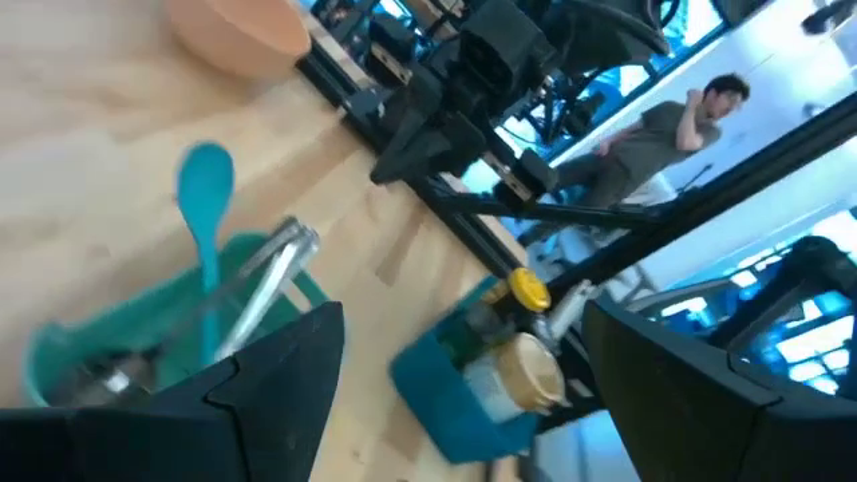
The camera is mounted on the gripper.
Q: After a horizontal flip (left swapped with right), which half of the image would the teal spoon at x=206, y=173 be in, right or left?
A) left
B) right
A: B) right
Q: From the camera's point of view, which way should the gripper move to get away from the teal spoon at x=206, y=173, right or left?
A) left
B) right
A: B) right
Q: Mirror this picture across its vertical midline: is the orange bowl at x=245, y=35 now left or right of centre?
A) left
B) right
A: B) right
